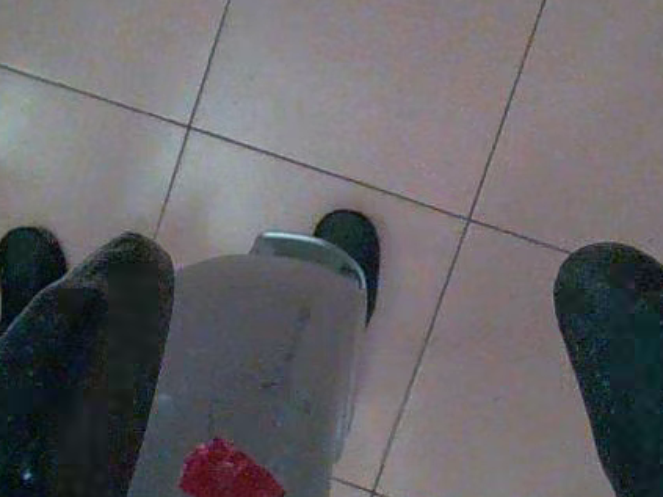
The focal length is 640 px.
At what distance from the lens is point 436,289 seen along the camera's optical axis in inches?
25.13

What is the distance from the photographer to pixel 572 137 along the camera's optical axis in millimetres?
620

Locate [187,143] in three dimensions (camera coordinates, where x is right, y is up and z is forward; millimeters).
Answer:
(-146, 106, 632)

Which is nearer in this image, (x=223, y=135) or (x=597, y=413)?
(x=597, y=413)

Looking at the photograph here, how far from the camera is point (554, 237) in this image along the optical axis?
631mm

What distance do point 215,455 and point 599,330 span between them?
76mm

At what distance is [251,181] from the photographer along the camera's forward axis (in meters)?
0.634

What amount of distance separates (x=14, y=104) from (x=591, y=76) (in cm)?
57.4

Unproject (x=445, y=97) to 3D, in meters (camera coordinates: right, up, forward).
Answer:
(0.111, 0.147, 0.616)

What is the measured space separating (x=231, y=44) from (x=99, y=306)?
59.1 centimetres

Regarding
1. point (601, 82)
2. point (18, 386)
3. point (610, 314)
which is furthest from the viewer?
point (601, 82)

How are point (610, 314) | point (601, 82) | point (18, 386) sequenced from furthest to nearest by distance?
point (601, 82) → point (610, 314) → point (18, 386)

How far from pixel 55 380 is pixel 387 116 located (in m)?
0.581

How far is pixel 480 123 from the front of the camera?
61.7 centimetres

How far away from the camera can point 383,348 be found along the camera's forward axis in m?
0.648

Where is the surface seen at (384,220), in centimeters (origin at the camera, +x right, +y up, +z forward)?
(5.2, 2.9, 63.0)

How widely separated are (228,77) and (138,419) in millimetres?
578

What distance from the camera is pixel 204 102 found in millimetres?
627

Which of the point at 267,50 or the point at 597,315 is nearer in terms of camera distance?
the point at 597,315

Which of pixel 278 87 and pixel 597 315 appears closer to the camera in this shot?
pixel 597 315

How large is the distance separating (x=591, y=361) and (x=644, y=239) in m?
0.598

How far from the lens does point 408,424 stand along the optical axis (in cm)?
65.7

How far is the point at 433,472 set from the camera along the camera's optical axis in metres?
0.662
